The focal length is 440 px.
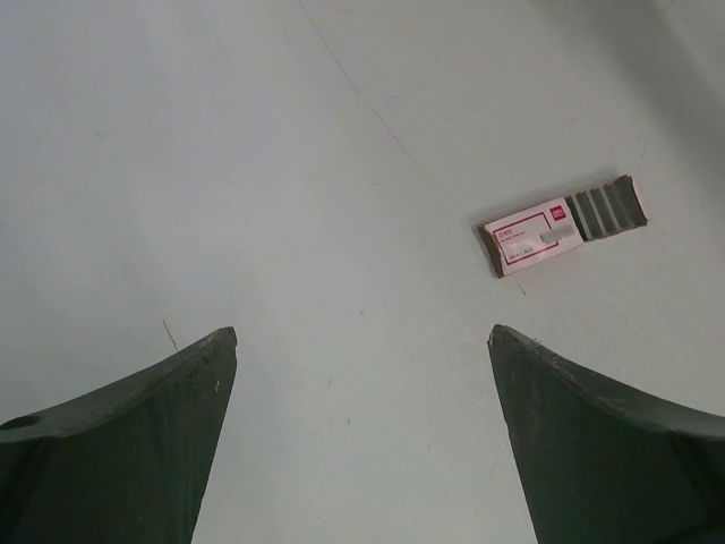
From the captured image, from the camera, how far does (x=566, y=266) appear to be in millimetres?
323

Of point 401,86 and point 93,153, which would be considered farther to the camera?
point 401,86

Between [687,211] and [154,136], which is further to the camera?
[687,211]

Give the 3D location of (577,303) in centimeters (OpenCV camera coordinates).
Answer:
(15.3, 2.0, 32.0)

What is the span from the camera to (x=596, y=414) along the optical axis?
8.6 centimetres

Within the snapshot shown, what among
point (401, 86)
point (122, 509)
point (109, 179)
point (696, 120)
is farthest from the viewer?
point (696, 120)

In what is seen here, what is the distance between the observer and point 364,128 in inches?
12.43

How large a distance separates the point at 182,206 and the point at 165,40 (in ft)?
0.403

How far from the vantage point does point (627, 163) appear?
346mm

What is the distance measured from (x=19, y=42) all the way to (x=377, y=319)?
11.78 inches

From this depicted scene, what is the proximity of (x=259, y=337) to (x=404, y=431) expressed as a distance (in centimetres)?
11.1

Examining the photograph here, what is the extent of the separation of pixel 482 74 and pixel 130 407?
0.339 metres

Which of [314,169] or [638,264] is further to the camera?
[638,264]

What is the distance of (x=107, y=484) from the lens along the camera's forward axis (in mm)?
76

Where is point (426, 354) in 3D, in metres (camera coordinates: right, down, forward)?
(0.040, 0.052, 0.295)

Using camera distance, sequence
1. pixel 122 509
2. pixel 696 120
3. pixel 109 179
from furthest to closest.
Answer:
pixel 696 120
pixel 109 179
pixel 122 509

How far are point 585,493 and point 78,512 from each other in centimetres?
9.3

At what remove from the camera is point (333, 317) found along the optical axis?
0.290m

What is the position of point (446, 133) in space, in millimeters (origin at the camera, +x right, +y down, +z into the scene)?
(59, -105, 325)

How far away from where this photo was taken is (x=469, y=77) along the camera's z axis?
1.102 ft

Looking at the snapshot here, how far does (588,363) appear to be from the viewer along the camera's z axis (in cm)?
31.3

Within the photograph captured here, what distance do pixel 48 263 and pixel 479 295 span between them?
27.8 centimetres

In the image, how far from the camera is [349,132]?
31.4cm
